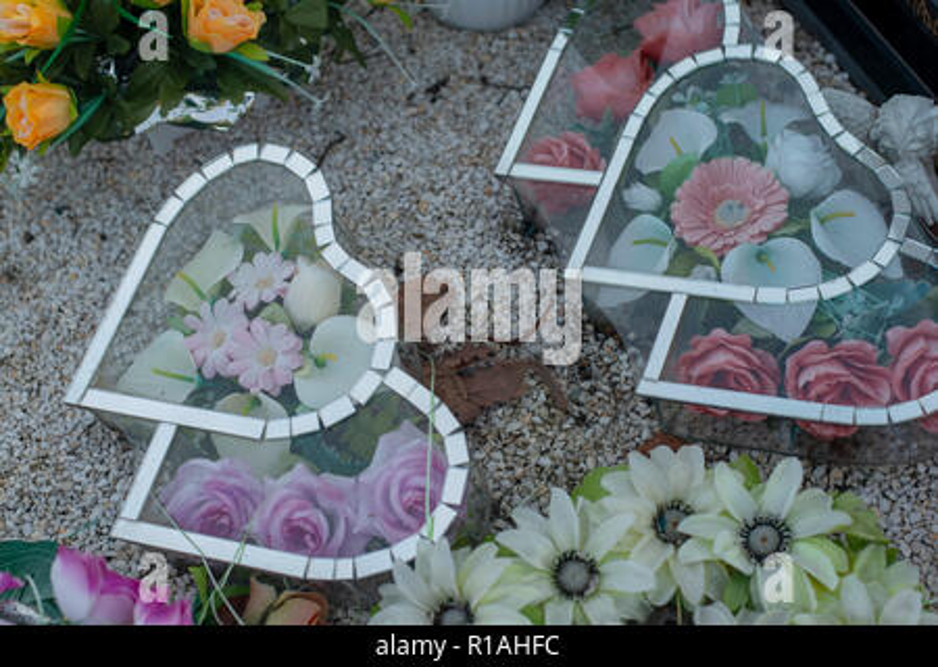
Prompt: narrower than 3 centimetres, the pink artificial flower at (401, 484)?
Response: No.

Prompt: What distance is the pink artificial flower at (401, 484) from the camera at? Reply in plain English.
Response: In this image, the depth of the pink artificial flower at (401, 484) is roughly 92.6 centimetres.

